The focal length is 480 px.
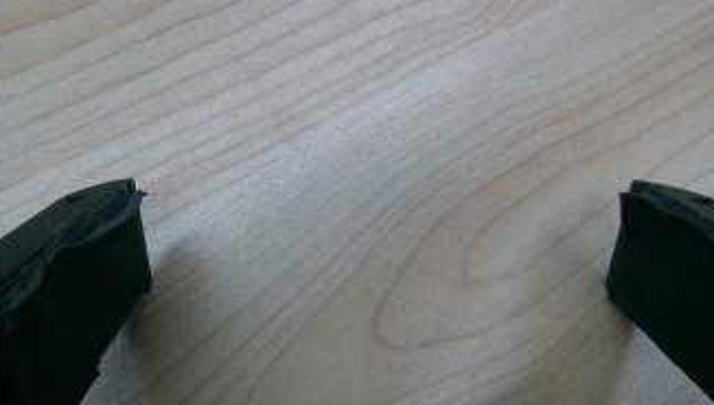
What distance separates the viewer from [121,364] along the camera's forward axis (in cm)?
8.8

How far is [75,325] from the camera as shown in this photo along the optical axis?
2.44 inches

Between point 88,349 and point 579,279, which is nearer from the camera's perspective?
point 88,349

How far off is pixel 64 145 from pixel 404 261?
80mm

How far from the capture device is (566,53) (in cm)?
12.0

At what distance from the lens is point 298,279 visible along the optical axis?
0.095 metres

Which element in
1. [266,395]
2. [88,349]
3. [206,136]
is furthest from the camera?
[206,136]

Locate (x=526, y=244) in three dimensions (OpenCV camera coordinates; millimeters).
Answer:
(35, 9, 99)

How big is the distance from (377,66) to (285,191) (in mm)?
39

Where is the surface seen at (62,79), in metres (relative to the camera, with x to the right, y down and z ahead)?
(-0.071, -0.030, 0.113)

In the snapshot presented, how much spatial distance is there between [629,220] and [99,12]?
0.130 metres

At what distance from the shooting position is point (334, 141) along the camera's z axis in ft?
0.353

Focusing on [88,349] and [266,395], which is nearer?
[88,349]

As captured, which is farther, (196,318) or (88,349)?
(196,318)

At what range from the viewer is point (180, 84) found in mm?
113

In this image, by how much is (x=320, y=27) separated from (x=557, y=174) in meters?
0.067

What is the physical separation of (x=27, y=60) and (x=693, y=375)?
15.2 cm

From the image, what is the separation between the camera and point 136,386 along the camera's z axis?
86 millimetres

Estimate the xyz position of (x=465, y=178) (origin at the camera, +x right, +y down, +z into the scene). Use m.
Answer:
(0.024, -0.005, 0.105)

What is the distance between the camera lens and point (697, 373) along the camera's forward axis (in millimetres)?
71

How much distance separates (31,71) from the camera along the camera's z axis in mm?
113

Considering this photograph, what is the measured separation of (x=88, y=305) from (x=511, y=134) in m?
0.091

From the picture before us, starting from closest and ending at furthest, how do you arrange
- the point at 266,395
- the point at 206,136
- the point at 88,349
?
1. the point at 88,349
2. the point at 266,395
3. the point at 206,136
